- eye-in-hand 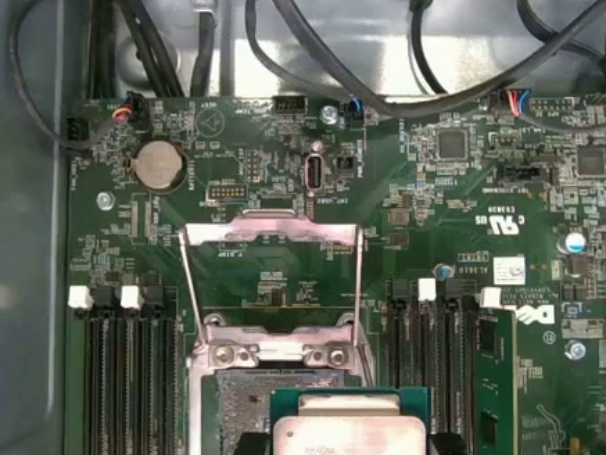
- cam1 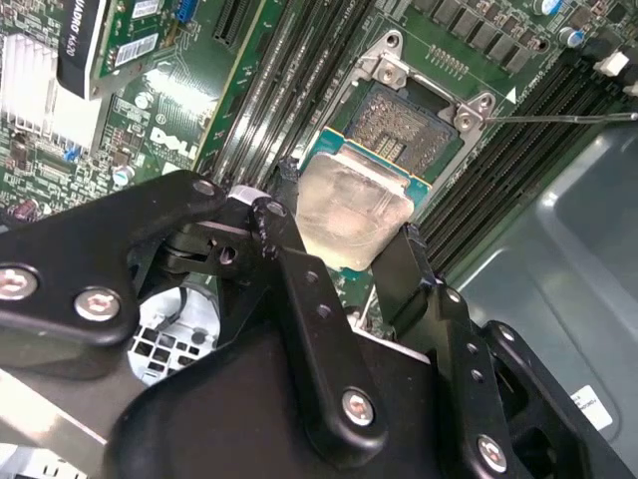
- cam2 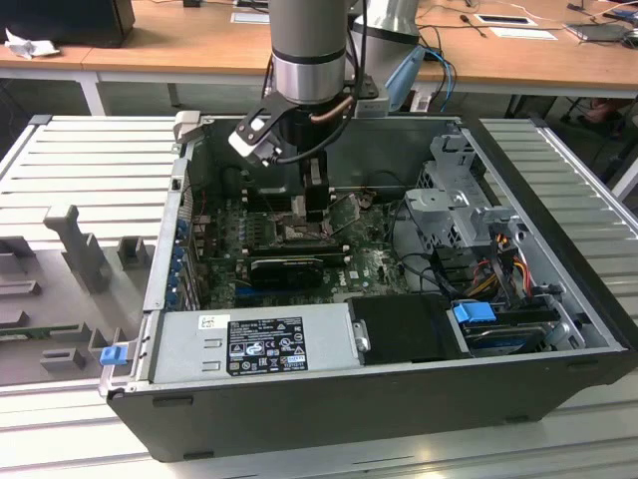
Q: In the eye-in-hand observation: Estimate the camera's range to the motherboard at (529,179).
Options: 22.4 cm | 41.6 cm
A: 22.4 cm
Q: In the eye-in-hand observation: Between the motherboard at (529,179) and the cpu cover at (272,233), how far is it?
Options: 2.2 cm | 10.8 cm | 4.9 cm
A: 10.8 cm
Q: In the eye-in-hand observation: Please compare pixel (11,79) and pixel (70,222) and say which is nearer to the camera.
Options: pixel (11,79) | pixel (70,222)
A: pixel (11,79)
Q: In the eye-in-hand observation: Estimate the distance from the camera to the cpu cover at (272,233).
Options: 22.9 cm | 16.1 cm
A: 22.9 cm
